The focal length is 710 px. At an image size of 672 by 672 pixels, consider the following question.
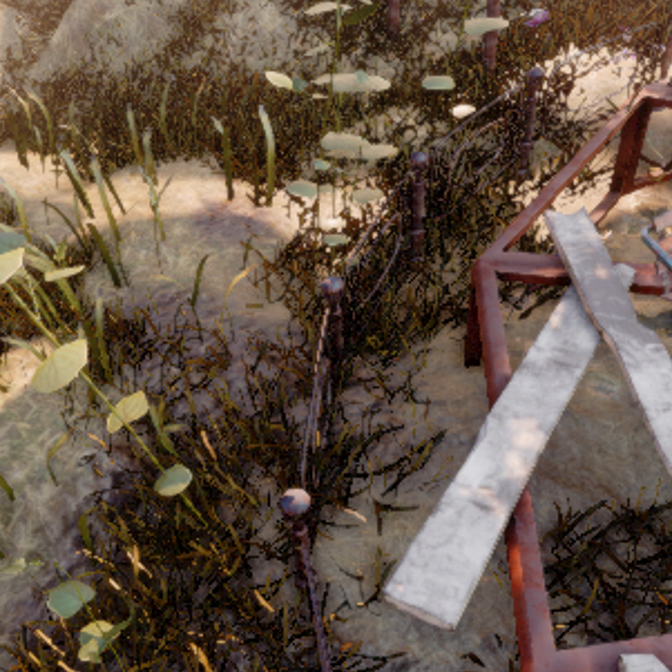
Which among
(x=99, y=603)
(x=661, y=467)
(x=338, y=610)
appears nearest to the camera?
(x=338, y=610)

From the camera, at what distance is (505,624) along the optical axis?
4.06 meters

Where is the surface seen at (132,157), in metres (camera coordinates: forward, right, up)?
(9.77, -2.82, 2.39)

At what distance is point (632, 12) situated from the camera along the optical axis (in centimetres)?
1247

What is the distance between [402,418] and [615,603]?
1.80 metres

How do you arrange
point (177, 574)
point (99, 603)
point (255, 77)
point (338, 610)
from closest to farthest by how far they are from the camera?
1. point (338, 610)
2. point (99, 603)
3. point (177, 574)
4. point (255, 77)

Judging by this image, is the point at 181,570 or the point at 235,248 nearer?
the point at 181,570

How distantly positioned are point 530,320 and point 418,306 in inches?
38.7

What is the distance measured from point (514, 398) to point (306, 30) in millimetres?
9117

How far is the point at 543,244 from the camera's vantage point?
7.63 metres

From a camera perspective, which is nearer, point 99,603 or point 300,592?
point 300,592

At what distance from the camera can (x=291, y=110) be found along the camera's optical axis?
32.3 feet

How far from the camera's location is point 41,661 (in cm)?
371

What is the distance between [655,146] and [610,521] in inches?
219

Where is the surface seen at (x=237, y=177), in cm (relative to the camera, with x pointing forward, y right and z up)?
(888, -126, 187)

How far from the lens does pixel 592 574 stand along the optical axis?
4.46 metres

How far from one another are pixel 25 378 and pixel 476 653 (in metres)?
4.41

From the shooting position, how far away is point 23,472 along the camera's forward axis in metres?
5.22

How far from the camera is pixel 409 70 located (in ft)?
36.3

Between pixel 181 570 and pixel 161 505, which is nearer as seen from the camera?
pixel 181 570

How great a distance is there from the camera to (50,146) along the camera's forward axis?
1093 cm

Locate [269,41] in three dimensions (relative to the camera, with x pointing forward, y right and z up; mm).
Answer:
(11919, -1174, 4557)

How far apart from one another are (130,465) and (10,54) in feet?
34.3
